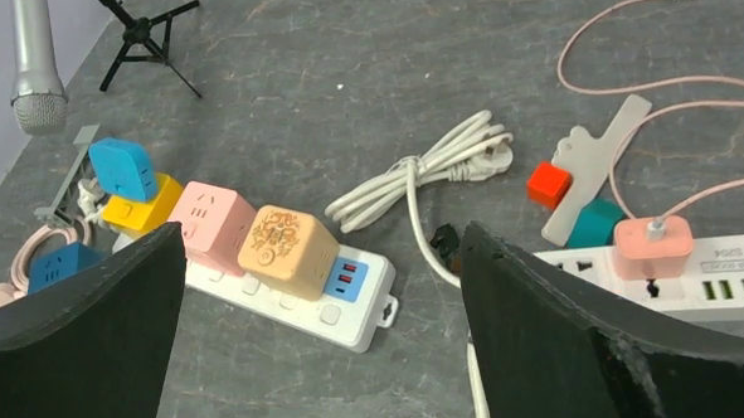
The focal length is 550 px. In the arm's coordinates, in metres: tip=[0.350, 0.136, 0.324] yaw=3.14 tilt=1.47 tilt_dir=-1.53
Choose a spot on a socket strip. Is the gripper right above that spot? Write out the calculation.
Socket strip: pixel (735, 285)
Spot straight below the gripper: (486, 412)
Offset right in the picture ≈ 0.173 m
Offset up in the picture ≈ 0.060 m
Picture right, in the arm's axes = (cos(yaw), sin(yaw)) = (cos(3.14), sin(3.14)) = (-1.000, 0.002)
Picture up, in the arm's axes = (-sin(yaw), cos(yaw)) = (-0.002, -1.000)
Move = offset right × picture right + offset up × picture up = 0.173 × (-1.000, 0.002) + 0.060 × (-0.002, -1.000) = (-0.173, -0.060) m
Goal = tip + move = (0.350, 0.136) + (-0.173, -0.060) = (0.177, 0.076) m
Distance to move = √((-0.173)² + (-0.060)²) = 0.183 m
Lined up (within 0.02 m)? 0.183 ≥ 0.02, so no
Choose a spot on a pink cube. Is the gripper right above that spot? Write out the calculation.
Pink cube: pixel (213, 213)
Spot straight below the gripper: (486, 412)
Offset right in the picture ≈ -0.192 m
Offset up in the picture ≈ 0.157 m
Picture right, in the arm's axes = (cos(yaw), sin(yaw)) = (cos(3.14), sin(3.14)) = (-1.000, 0.002)
Picture up, in the arm's axes = (-sin(yaw), cos(yaw)) = (-0.002, -1.000)
Move = offset right × picture right + offset up × picture up = -0.192 × (-1.000, 0.002) + 0.157 × (-0.002, -1.000) = (0.192, -0.157) m
Goal = tip + move = (0.350, 0.136) + (0.192, -0.157) = (0.542, -0.021) m
Distance to move = √(0.192² + (-0.157)²) = 0.248 m
Lined up (within 0.02 m)? 0.248 ≥ 0.02, so no
